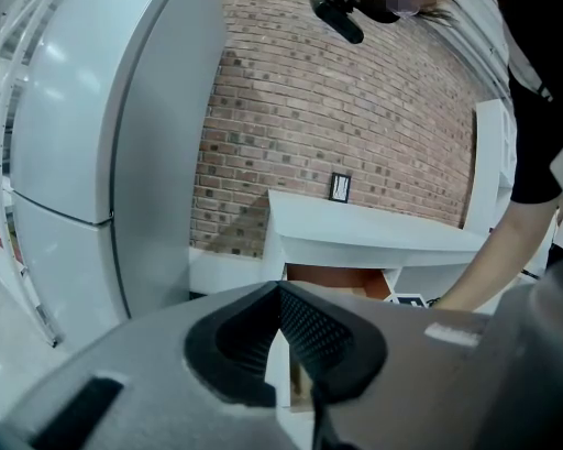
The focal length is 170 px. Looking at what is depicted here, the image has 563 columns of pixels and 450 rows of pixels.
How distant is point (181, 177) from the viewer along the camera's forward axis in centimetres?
56.8

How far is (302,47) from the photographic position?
1.974 feet

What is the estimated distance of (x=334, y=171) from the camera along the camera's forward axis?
84.4 centimetres

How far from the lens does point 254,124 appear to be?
71.9 cm

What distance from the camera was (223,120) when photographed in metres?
0.691

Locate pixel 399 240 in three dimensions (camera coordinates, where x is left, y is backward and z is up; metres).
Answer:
(-0.262, -0.331, -0.041)

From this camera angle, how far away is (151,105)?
10.50 inches

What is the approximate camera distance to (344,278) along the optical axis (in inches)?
18.34

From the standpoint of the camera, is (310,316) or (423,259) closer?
(310,316)

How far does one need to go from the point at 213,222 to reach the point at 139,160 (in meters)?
0.566

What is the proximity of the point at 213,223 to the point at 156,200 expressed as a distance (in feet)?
1.401

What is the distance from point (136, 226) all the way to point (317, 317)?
1.562 feet

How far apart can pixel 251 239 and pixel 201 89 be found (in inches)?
29.83

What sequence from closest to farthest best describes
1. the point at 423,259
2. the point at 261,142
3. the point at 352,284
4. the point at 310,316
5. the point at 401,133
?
1. the point at 310,316
2. the point at 423,259
3. the point at 352,284
4. the point at 261,142
5. the point at 401,133

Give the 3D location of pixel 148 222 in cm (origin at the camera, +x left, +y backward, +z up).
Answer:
(38.5, -40.6, -0.5)

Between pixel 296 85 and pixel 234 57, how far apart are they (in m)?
0.367

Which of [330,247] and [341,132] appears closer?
[330,247]

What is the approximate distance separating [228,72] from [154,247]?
0.880 m

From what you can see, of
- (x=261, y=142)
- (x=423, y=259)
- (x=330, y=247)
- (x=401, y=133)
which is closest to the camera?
(x=330, y=247)

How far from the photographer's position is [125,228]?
0.998 ft

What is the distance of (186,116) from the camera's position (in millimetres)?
456

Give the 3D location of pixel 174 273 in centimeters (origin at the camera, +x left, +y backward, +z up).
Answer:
(47.1, -65.6, -22.8)

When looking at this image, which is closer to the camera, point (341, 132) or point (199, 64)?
point (199, 64)
